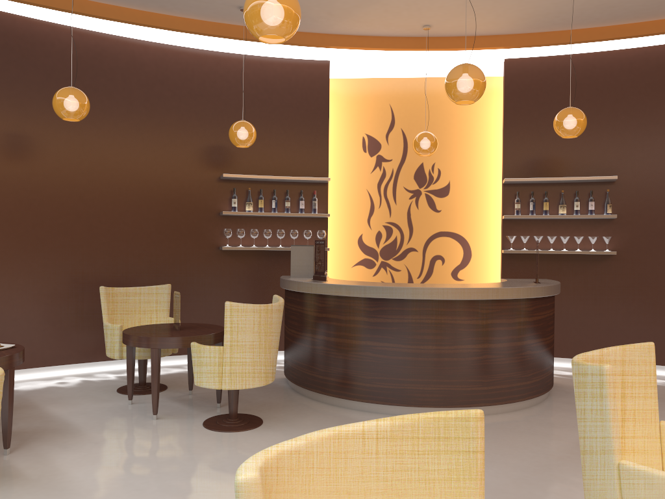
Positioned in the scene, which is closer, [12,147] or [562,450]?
[562,450]

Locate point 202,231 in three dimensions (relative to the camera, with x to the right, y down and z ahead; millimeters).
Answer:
(-1576, -217, 7006)

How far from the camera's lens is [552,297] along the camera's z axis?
550 centimetres

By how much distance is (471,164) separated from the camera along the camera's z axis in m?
7.98

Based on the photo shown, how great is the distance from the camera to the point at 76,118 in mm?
4957

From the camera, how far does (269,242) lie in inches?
285

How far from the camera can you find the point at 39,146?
20.1 ft

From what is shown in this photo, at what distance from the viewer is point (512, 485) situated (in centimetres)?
348

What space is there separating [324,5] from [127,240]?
11.2 ft

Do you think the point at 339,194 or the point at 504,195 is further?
the point at 339,194

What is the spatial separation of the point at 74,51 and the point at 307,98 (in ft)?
8.92

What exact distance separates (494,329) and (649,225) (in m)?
3.06

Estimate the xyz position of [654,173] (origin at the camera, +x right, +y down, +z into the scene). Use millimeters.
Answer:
(3727, -884, 6670)

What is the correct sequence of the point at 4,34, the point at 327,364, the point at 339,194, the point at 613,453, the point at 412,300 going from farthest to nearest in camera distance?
the point at 339,194, the point at 4,34, the point at 327,364, the point at 412,300, the point at 613,453

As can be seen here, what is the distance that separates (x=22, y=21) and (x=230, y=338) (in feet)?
14.1

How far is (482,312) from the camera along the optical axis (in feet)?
16.0

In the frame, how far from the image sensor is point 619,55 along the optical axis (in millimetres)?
6814

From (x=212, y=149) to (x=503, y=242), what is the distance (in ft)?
12.4

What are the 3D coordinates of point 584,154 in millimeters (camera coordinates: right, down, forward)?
(3046, -1141, 6953)

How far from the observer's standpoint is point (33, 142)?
6092 mm

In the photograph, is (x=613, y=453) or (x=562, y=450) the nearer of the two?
(x=613, y=453)

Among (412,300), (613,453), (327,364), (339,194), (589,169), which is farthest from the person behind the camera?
(339,194)

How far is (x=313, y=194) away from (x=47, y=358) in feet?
11.6
